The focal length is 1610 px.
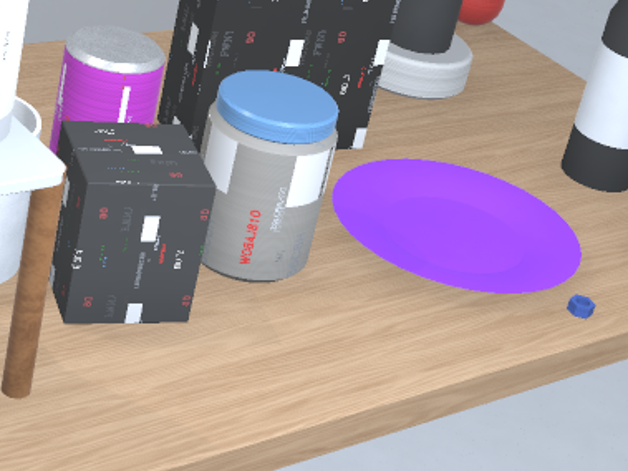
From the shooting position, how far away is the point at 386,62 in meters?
1.365

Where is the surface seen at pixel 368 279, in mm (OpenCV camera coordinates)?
(37, 30, 1101)

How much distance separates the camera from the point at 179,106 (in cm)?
120.1

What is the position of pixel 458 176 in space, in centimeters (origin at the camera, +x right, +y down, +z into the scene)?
(11.1, -4.5, 123.9)

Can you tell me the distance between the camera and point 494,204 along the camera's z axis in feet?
4.004

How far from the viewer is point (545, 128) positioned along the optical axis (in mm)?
1384

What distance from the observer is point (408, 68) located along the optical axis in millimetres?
1361

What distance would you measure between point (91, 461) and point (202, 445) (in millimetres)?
67

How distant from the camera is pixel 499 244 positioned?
1.176 meters

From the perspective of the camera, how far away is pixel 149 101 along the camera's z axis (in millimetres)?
1050

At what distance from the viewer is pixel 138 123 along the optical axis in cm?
100.6

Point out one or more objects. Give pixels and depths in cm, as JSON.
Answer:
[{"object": "plate", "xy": [456, 226], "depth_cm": 118.6}, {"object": "box", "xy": [130, 223], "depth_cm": 95.2}]
